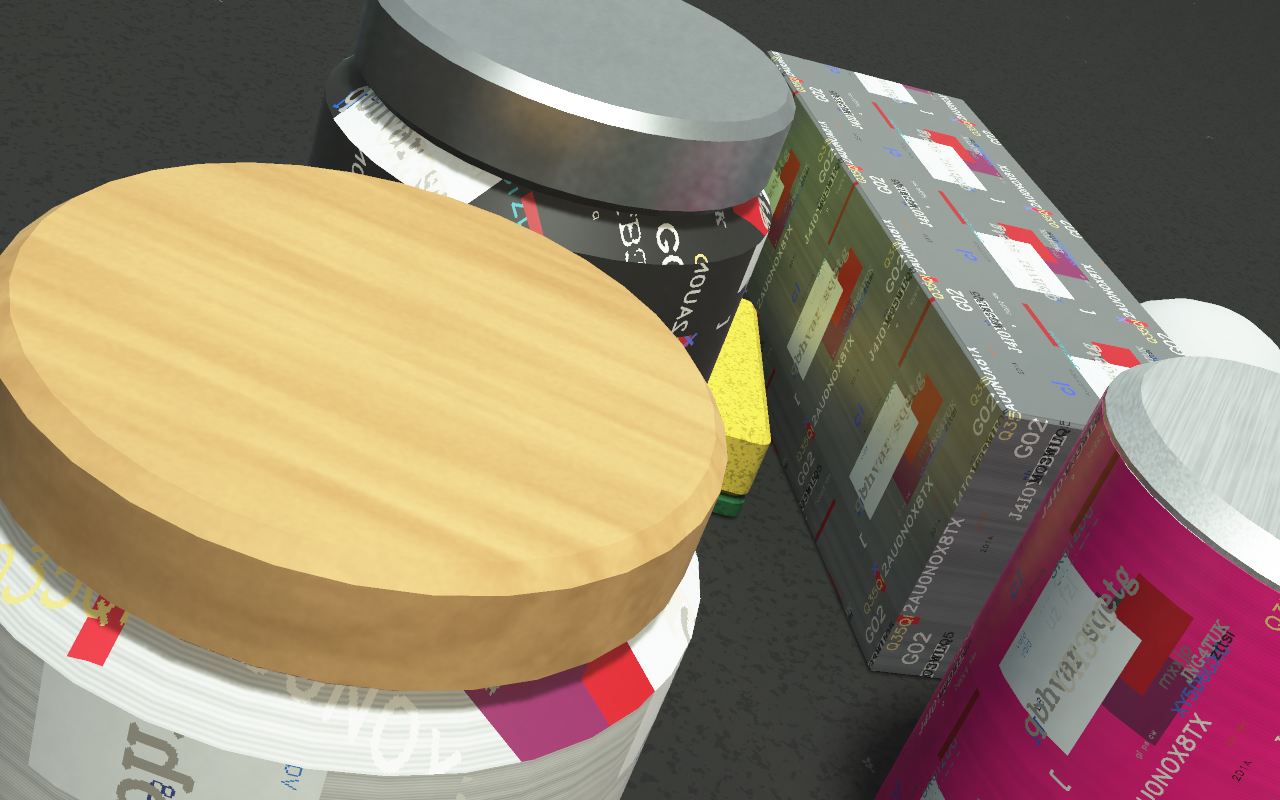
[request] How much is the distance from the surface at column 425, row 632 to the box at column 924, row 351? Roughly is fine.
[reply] 231 mm
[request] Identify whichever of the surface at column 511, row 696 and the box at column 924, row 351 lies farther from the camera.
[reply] the box at column 924, row 351
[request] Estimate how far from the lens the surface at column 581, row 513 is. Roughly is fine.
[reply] 138 mm
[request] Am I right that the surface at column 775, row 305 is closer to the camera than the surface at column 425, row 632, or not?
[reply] no
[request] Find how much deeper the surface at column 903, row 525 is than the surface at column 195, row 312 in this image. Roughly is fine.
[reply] 192 mm
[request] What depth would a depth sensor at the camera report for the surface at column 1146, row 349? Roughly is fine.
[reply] 357 mm
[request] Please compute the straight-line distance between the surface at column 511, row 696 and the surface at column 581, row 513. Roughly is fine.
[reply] 18 mm
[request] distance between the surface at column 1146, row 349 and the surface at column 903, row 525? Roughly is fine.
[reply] 75 mm
